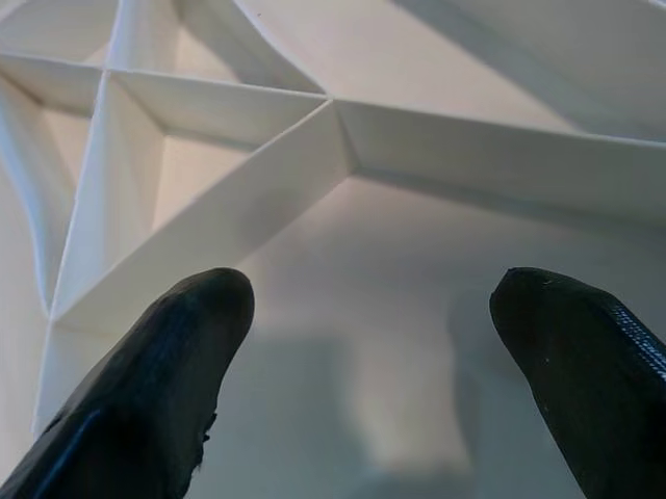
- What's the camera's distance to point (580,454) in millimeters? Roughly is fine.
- About 72 mm from the camera.
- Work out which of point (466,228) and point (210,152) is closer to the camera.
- Point (466,228) is nearer.
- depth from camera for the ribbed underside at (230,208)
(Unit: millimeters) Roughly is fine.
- It's 132 mm away.
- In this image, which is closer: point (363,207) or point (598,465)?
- Looks like point (598,465).
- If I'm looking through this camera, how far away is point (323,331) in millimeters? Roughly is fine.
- Somewhere near 124 mm.
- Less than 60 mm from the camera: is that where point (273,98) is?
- No
